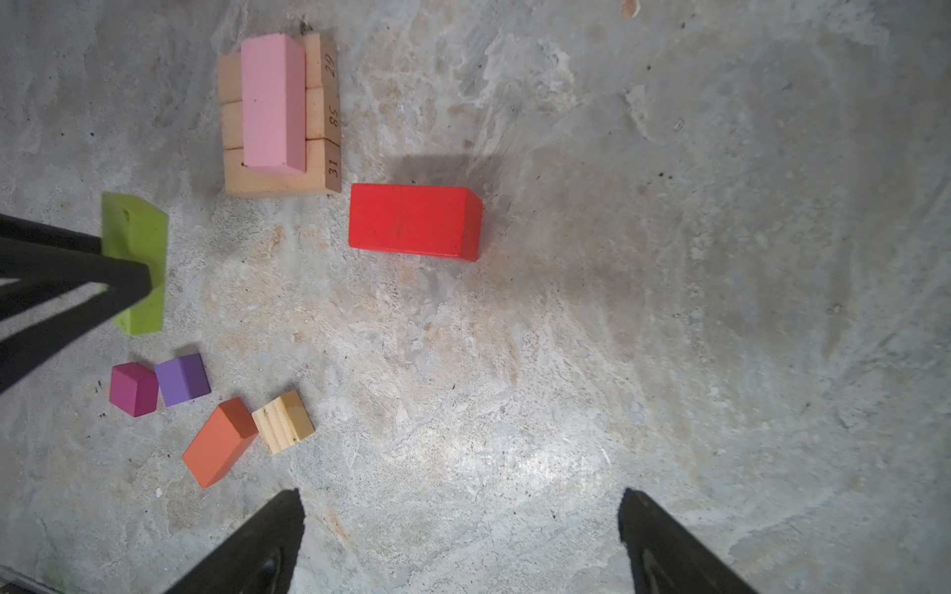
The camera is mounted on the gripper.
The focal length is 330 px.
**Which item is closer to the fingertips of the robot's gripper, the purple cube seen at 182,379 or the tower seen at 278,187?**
The tower

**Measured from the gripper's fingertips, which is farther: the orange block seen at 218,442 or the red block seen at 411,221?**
The orange block

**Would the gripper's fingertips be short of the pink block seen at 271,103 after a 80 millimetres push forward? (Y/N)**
Y

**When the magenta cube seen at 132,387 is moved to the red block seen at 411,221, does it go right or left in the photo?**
Right

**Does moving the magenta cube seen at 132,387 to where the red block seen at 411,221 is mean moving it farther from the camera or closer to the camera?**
Closer

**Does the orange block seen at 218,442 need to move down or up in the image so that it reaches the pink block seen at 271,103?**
Up

